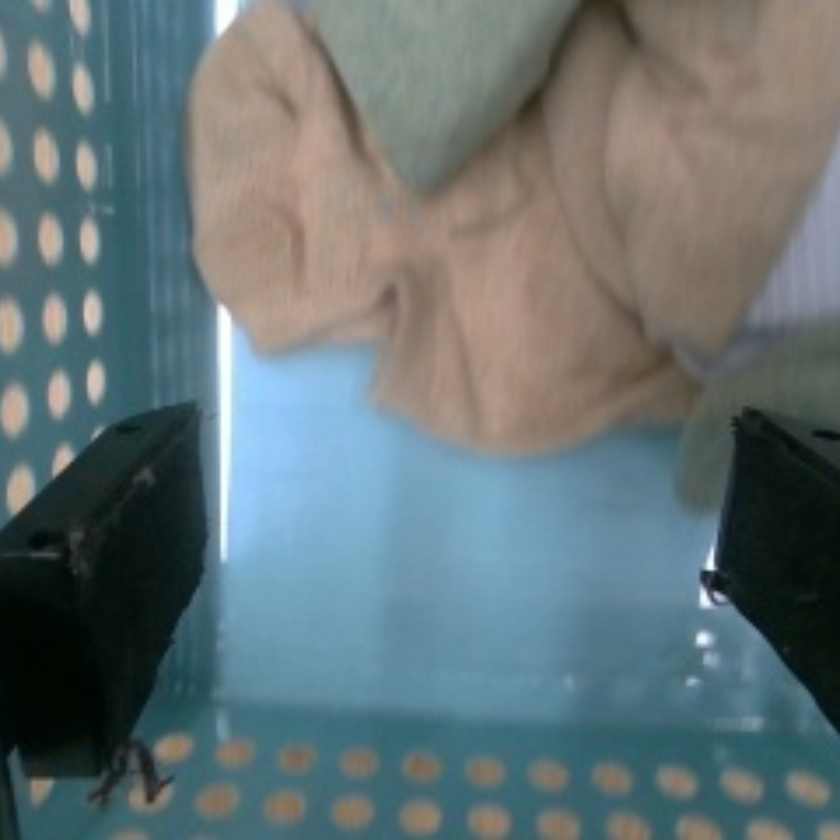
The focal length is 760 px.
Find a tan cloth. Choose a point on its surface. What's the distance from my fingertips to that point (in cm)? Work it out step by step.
Where the fingertips would meet: pixel (447, 463), depth ~ 11.2 cm
Tan cloth: pixel (526, 285), depth ~ 17.0 cm
Forward = object depth - fingertip depth = 17.0 - 11.2 = 5.8 cm
Right of the fingertips ~ 2.2 cm
Down from the fingertips ~ -3.6 cm
Straight-line distance = sqrt(forward**2 + right**2 + down**2) = sqrt(5.8**2 + 2.2**2 + (-3.6)**2) = 7.2 cm
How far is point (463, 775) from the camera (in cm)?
18.0
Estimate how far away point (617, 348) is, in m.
0.169
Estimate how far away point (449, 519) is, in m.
0.188
